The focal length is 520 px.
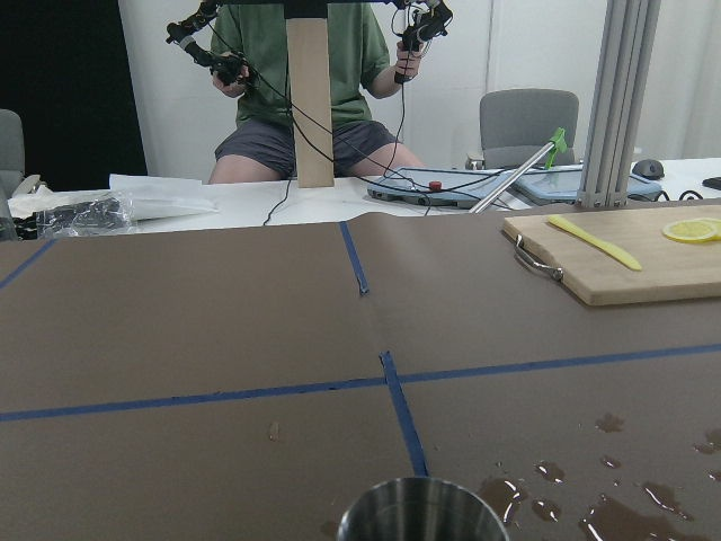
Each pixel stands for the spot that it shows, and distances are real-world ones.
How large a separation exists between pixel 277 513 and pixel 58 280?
44.6 cm

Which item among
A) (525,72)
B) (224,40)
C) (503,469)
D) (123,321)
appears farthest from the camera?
(525,72)

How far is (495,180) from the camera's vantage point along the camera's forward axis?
1.240 metres

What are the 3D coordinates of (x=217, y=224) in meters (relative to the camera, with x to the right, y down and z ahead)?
(-0.299, -0.102, 1.094)

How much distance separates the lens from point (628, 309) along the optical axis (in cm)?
50.7

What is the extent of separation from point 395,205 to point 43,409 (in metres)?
0.892

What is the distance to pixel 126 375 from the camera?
16.81 inches

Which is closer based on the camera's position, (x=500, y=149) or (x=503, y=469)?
(x=503, y=469)

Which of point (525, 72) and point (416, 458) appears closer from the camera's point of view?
point (416, 458)

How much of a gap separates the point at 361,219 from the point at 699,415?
0.506m

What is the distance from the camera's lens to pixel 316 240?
699 mm

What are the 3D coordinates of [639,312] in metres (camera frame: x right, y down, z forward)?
(0.265, 0.037, 0.499)

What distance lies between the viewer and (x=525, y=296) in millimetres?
534

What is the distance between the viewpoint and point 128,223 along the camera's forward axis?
1.026 m

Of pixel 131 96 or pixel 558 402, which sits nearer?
pixel 558 402

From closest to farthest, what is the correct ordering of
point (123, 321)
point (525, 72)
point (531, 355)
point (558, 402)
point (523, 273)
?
point (558, 402) < point (531, 355) < point (123, 321) < point (523, 273) < point (525, 72)

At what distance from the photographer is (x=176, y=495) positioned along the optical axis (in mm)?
314

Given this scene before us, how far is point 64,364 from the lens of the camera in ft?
1.459

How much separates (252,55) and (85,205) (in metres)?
0.807

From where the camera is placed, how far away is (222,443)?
13.89 inches

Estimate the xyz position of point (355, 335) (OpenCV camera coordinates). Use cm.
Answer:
(-0.5, 5.6, 47.7)

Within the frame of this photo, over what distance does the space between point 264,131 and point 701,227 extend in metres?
1.238

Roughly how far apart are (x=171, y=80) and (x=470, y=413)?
2.360m
